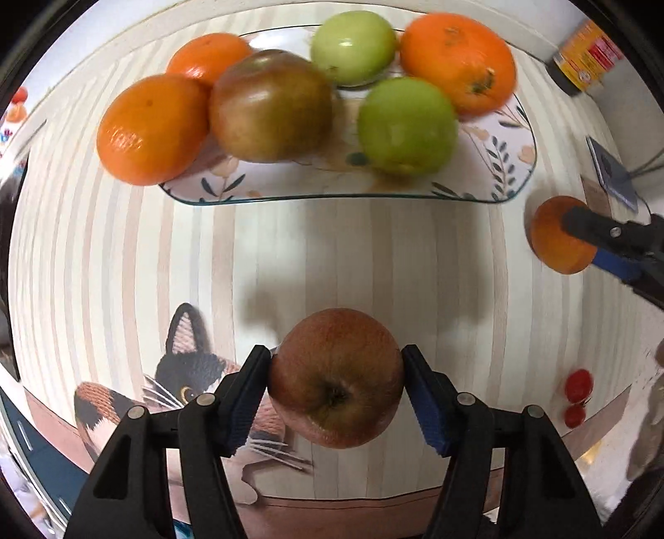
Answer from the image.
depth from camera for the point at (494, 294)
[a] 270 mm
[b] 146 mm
[b]

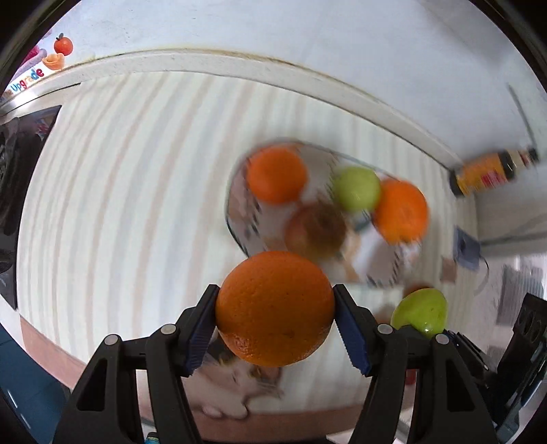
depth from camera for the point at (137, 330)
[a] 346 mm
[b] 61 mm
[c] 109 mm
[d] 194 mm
[d]

